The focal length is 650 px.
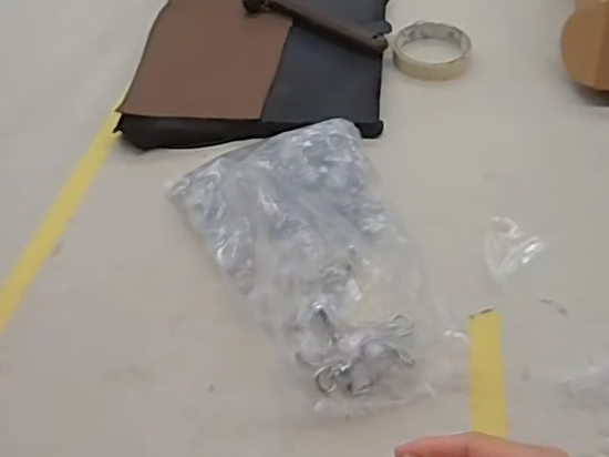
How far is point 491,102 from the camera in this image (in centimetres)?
67.2

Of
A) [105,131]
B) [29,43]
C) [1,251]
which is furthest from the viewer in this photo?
[29,43]

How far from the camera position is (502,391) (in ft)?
1.517

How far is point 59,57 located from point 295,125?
0.336m

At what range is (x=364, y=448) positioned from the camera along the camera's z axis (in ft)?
1.422

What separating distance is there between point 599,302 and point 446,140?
8.55 inches

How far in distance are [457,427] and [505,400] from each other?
4.1 centimetres

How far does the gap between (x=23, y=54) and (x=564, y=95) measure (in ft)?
2.062

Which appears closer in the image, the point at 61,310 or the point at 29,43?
the point at 61,310

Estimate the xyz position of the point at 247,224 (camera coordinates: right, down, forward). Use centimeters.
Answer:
(-4.7, -0.3, 53.6)

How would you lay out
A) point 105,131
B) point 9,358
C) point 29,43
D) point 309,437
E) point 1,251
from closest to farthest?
point 309,437 < point 9,358 < point 1,251 < point 105,131 < point 29,43

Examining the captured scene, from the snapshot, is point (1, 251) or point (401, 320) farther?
point (1, 251)

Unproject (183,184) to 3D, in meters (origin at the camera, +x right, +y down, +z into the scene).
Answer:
(-0.111, -0.040, 0.595)

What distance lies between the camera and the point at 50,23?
2.757 ft

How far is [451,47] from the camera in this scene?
734mm

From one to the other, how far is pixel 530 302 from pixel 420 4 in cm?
44.6

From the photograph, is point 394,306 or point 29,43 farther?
point 29,43

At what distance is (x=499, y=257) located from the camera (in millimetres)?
534

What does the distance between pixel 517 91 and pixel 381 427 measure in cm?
40.8

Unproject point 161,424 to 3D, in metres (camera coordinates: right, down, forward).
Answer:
(-0.102, 0.140, 0.465)

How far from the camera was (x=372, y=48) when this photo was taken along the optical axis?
27.83 inches

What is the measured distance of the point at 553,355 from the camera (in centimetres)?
47.9

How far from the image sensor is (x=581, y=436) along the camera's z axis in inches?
17.17
